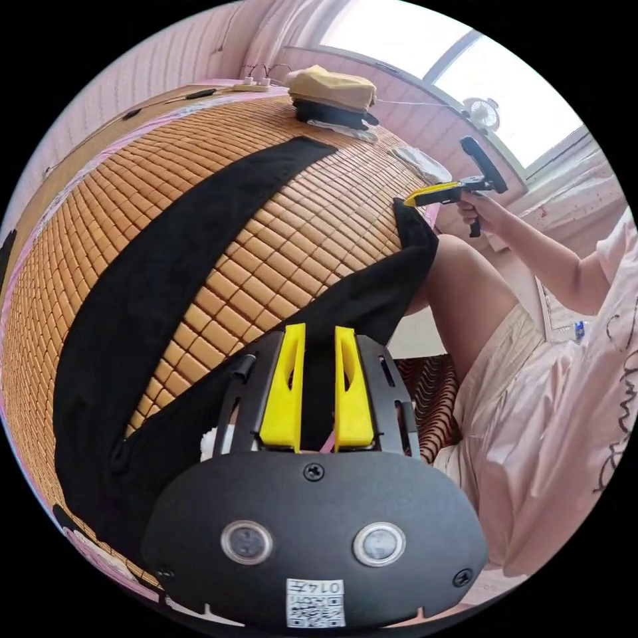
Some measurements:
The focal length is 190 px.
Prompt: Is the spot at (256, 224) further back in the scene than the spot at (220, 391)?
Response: Yes.

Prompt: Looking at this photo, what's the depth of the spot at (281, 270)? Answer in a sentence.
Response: The range from the camera to the spot at (281, 270) is 24.7 centimetres.

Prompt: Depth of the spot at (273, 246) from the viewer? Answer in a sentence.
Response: The distance between the lens and the spot at (273, 246) is 25.2 centimetres.

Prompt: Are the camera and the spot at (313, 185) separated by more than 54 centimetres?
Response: No.

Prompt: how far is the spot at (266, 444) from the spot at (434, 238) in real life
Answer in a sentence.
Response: The segment joining the spot at (434, 238) and the spot at (266, 444) has a length of 45.4 centimetres.

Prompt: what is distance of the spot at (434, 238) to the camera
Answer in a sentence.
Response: Seen from the camera, the spot at (434, 238) lies at a depth of 34.0 centimetres.

